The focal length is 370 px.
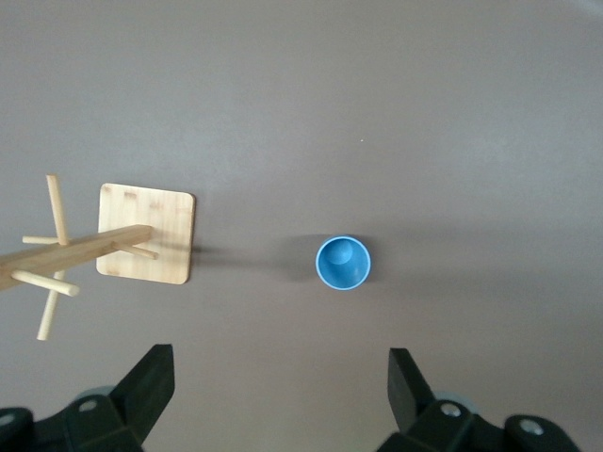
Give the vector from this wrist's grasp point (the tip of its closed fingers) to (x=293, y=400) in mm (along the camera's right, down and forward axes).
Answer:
(-10, 251, 504)

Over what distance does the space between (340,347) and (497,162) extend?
419 mm

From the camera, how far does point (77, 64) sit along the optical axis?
1.992 feet

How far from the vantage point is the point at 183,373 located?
666 millimetres

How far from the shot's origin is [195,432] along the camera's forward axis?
679 millimetres

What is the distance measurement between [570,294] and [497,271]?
5.36 inches

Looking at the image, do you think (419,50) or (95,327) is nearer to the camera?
(419,50)

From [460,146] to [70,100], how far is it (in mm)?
664

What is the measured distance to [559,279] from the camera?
63.4cm

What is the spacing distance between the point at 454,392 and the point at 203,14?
786 millimetres

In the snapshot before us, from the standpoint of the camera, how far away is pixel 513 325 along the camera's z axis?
0.64 m

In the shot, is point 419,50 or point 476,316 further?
point 476,316

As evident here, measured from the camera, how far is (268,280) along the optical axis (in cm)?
64.3

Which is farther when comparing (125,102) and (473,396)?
(473,396)

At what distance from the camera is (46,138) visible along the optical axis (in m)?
0.62

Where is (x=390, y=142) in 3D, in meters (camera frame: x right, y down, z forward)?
(0.145, -0.147, 0.613)

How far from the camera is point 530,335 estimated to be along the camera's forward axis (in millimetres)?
646

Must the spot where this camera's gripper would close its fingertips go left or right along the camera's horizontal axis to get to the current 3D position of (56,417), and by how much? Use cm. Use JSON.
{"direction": "left", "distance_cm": 6.4}

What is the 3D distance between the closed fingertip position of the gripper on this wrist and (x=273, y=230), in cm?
47.5

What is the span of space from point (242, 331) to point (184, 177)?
0.29 m

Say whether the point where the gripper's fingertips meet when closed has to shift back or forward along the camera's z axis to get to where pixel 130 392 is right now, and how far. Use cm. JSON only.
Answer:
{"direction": "back", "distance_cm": 4.8}

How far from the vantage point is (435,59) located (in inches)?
23.46

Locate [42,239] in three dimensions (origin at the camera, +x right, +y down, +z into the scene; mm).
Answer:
(-328, 12, 454)

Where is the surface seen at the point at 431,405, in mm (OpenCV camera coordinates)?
(39, 55, 113)

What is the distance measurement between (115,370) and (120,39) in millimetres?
582
